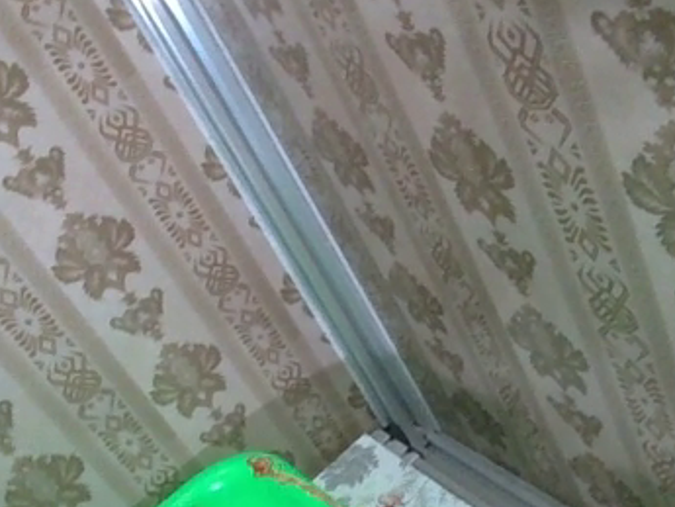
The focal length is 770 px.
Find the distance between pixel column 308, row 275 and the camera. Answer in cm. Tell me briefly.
Depth: 68.2 cm.
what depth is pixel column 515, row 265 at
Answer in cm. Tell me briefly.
Maybe 44.4 cm.
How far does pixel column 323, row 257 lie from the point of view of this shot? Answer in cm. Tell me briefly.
Estimated at 67.1 cm.
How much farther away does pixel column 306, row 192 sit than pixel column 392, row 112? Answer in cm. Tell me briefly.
19.0 cm farther.
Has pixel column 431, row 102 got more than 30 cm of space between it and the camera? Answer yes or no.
yes
